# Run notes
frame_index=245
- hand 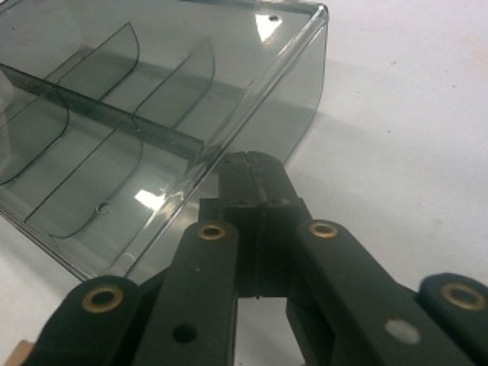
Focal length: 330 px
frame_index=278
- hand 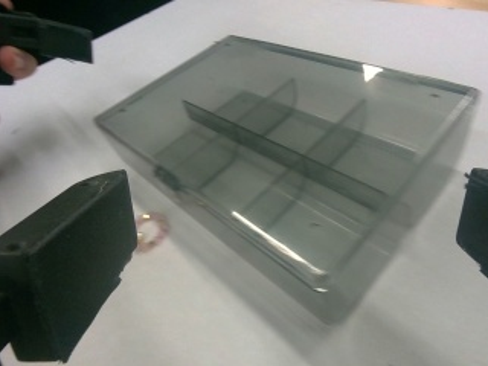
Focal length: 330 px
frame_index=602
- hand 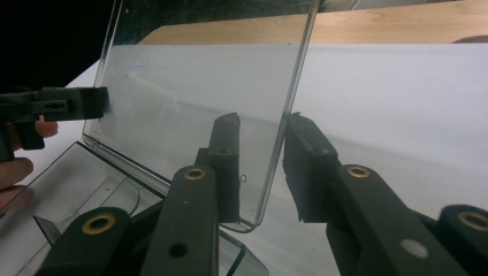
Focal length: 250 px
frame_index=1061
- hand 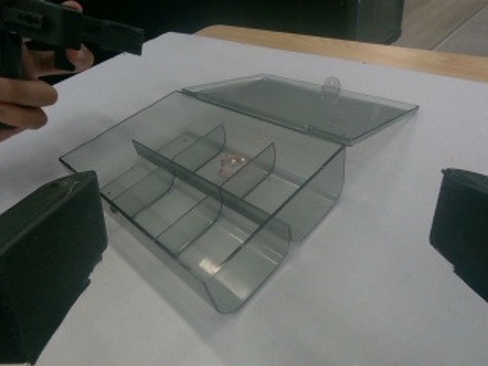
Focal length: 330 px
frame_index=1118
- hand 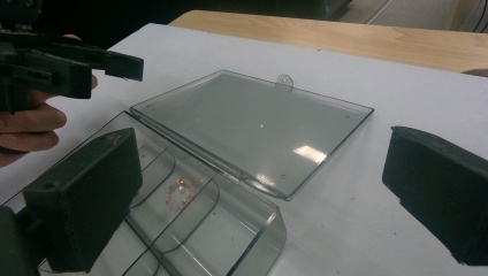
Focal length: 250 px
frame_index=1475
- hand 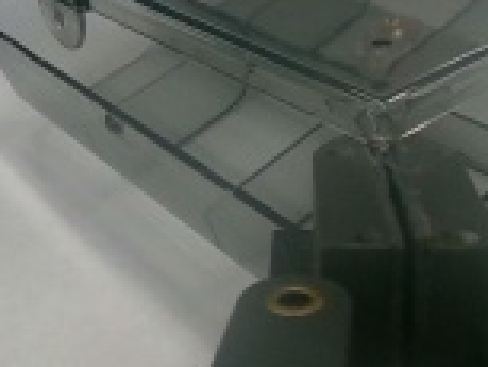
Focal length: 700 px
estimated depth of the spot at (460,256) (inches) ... 3.0
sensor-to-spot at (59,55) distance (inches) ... 10.0
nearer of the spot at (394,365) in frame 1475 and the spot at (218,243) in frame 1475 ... spot at (394,365) in frame 1475
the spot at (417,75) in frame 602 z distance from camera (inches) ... 7.0
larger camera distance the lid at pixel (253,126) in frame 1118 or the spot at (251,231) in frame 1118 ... lid at pixel (253,126) in frame 1118
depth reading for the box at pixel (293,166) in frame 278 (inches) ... 8.0
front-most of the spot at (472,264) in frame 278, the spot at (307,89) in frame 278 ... spot at (472,264) in frame 278
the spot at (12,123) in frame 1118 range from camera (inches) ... 8.5
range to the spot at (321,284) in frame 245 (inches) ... 2.4
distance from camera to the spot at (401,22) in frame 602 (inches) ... 10.0
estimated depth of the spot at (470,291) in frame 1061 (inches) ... 6.7
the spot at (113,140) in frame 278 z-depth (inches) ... 8.3
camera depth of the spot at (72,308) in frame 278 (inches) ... 2.6
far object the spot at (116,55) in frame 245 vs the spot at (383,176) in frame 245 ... spot at (116,55) in frame 245
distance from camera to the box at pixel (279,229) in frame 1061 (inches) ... 7.3
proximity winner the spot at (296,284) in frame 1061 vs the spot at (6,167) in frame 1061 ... spot at (296,284) in frame 1061
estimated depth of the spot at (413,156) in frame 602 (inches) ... 5.5
